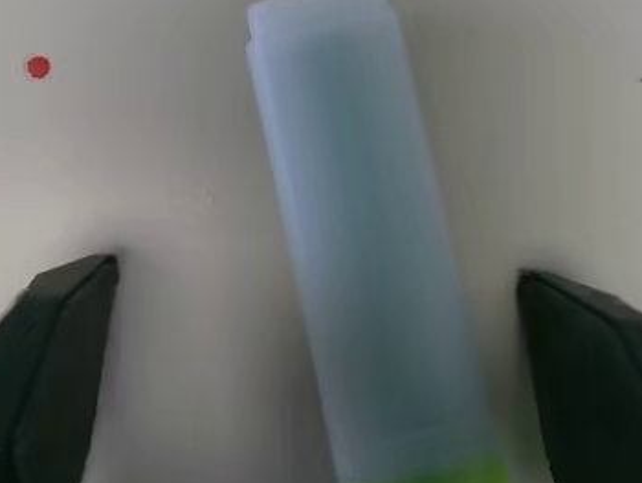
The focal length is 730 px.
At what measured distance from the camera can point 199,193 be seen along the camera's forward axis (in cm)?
11.9

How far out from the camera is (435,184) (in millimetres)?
117

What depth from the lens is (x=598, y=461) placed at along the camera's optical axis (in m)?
0.095

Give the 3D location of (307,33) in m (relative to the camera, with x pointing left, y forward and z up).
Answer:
(0.002, 0.113, 0.032)

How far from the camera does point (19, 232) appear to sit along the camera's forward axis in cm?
11.9

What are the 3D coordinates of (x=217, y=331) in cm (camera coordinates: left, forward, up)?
(1.7, 11.8, -1.5)

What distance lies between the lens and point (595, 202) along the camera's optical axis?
0.118 m

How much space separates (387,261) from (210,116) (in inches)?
1.50

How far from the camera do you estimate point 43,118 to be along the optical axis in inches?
4.75

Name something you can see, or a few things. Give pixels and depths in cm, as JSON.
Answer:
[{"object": "green-and-white stick", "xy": [375, 278], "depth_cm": 11.1}]

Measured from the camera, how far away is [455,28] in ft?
0.394

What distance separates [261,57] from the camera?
115 mm

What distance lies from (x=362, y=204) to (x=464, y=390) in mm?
33

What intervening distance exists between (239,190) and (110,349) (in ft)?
0.111

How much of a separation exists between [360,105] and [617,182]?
4.3 cm
